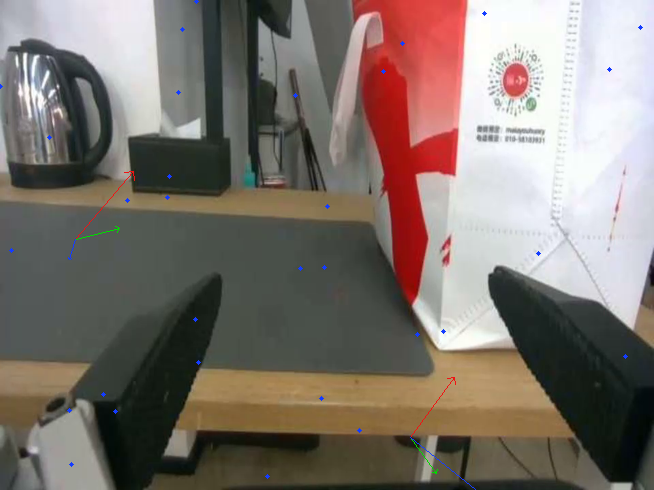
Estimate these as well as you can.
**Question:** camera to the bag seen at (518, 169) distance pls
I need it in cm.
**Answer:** 28.2 centimetres.

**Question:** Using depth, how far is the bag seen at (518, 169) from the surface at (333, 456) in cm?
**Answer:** 118.4 centimetres.

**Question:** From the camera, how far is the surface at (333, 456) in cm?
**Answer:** 126.7 centimetres.

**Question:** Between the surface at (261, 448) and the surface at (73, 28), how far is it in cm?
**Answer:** 113.2 centimetres.

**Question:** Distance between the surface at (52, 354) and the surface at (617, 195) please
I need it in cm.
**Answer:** 49.2 centimetres.

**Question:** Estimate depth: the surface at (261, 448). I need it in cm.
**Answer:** 126.7 centimetres.

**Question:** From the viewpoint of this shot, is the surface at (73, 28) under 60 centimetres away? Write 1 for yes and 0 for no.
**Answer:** 0

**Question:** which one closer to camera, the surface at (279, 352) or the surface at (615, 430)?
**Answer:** The surface at (615, 430).

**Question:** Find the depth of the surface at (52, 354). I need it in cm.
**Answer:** 28.6 centimetres.

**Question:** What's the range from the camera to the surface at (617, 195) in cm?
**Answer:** 28.3 centimetres.

